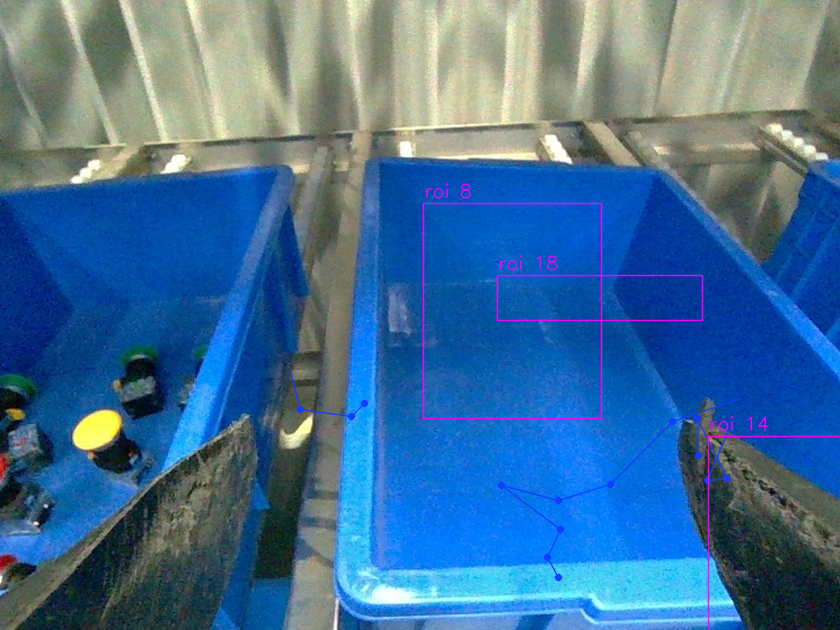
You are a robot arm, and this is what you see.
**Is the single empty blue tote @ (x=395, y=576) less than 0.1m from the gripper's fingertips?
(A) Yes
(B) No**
(B)

